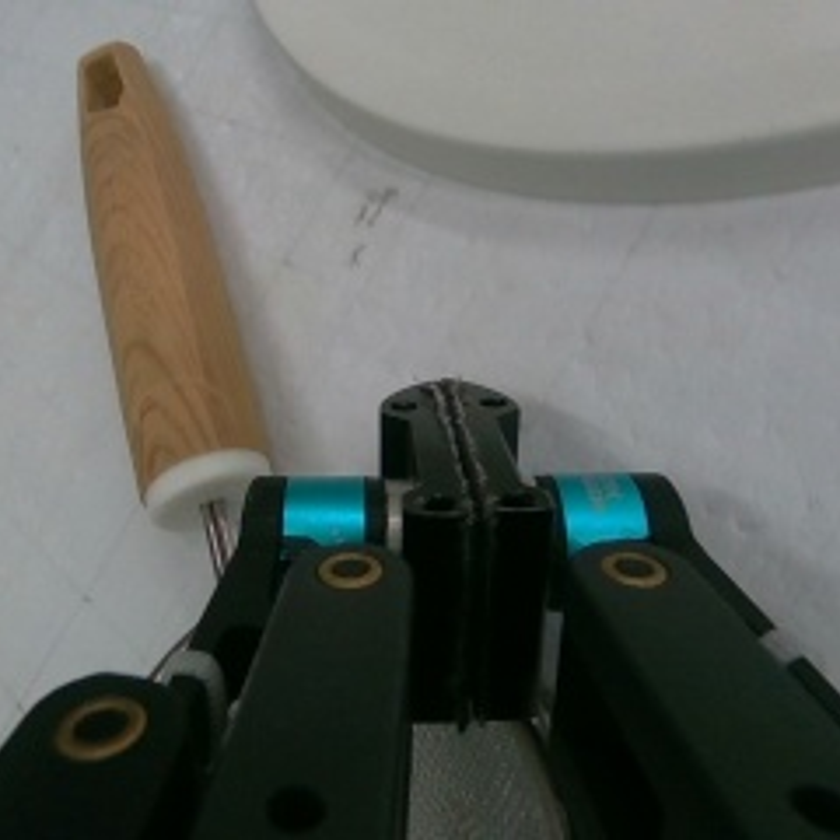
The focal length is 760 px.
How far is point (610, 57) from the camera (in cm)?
10.8
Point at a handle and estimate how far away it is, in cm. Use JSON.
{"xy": [155, 278], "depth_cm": 14.0}
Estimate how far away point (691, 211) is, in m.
0.107
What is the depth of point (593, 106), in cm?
10.7
